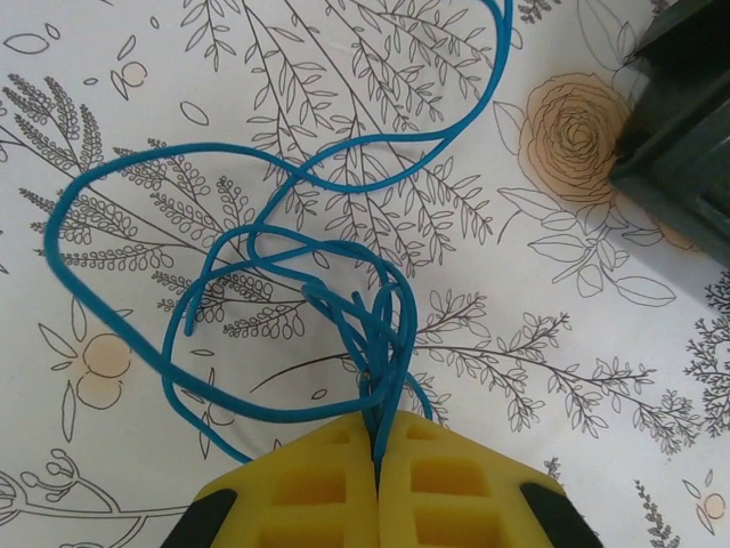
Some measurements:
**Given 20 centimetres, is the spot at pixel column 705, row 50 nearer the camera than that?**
yes

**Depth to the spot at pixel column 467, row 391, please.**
roughly 11.9 centimetres

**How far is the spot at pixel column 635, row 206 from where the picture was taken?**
roughly 13.1 centimetres

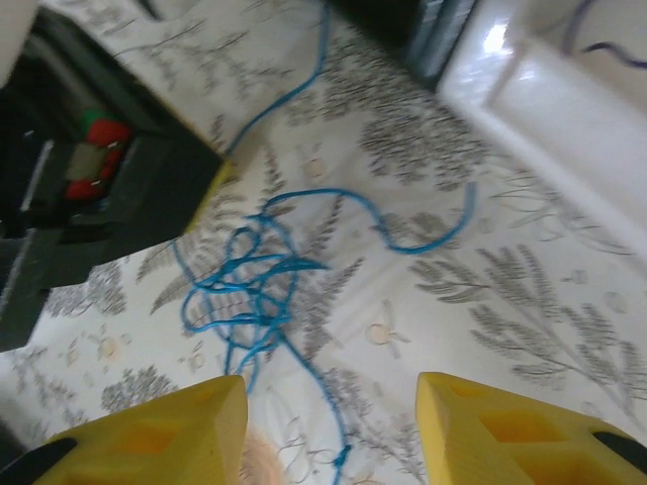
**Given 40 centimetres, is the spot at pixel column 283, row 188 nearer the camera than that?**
yes

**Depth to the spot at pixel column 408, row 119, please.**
roughly 15.5 centimetres

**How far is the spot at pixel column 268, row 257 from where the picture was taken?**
roughly 17.4 centimetres

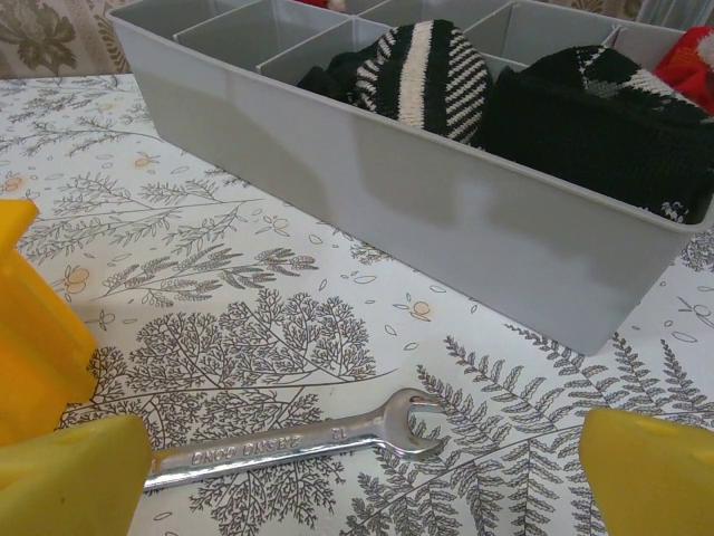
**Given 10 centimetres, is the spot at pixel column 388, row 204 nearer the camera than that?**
no

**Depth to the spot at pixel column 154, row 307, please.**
roughly 20.9 centimetres

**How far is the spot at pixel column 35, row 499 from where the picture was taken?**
roughly 6.3 centimetres

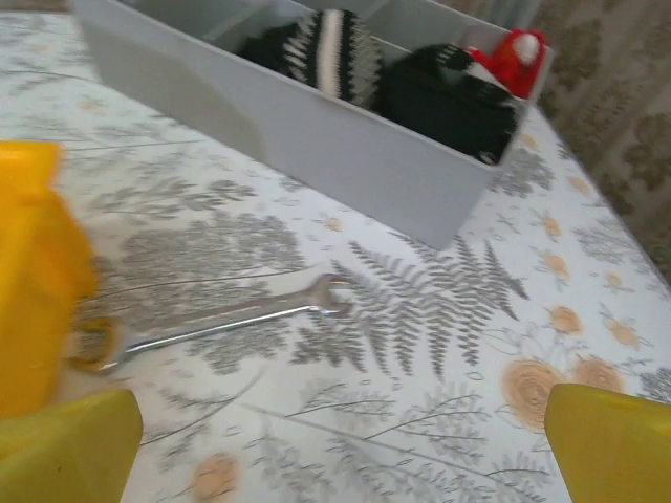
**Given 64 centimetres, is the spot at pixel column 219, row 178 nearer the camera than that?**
yes

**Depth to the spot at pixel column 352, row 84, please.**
roughly 23.7 centimetres

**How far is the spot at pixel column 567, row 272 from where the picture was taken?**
roughly 28.0 centimetres

